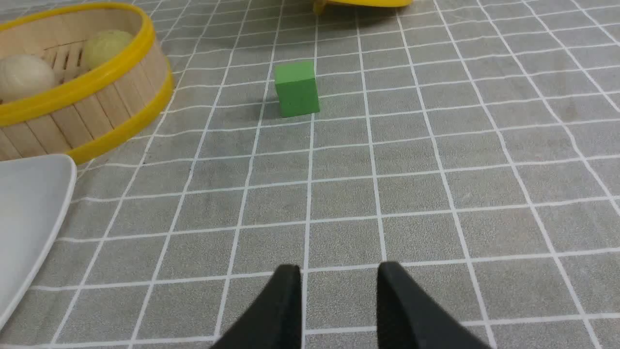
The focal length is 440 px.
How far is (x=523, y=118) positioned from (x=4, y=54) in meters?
0.540

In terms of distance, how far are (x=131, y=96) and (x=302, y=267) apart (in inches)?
9.61

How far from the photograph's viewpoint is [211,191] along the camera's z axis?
343 millimetres

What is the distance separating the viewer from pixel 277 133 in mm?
390

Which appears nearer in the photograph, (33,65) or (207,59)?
(33,65)

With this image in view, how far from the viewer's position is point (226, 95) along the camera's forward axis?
45.3cm

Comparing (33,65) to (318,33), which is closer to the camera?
(33,65)

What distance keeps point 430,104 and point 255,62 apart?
213 millimetres

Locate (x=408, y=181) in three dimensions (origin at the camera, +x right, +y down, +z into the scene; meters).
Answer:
(0.065, -0.001, 0.321)

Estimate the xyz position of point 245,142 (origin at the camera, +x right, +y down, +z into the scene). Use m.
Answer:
(-0.065, -0.035, 0.387)

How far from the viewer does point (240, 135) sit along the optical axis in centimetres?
39.4

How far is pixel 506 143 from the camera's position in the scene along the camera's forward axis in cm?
33.7

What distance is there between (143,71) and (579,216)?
1.233ft

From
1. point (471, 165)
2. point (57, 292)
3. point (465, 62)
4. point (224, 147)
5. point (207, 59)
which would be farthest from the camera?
point (207, 59)

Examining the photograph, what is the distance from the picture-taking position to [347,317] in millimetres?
247

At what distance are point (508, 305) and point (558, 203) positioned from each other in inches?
3.48

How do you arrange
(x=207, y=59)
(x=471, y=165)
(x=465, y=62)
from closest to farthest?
(x=471, y=165) < (x=465, y=62) < (x=207, y=59)

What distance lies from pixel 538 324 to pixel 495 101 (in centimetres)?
21.1

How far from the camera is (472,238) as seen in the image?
276 millimetres

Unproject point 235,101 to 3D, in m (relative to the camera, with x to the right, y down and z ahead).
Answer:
(-0.084, -0.082, 0.442)

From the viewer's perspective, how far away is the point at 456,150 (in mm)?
340

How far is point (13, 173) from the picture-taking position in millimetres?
360

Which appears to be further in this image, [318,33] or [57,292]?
[318,33]
